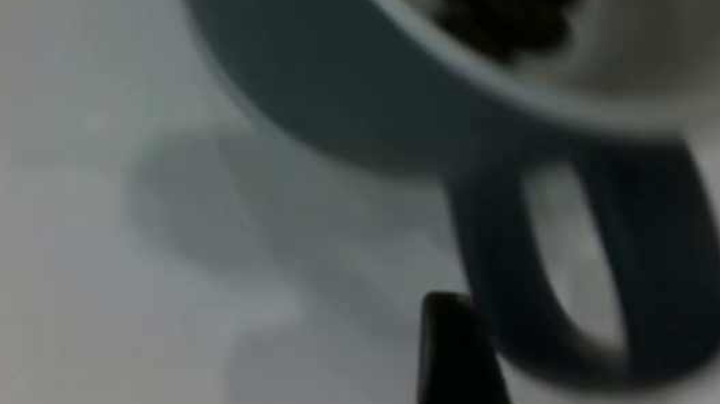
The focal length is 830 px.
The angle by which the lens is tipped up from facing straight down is 15 deg.
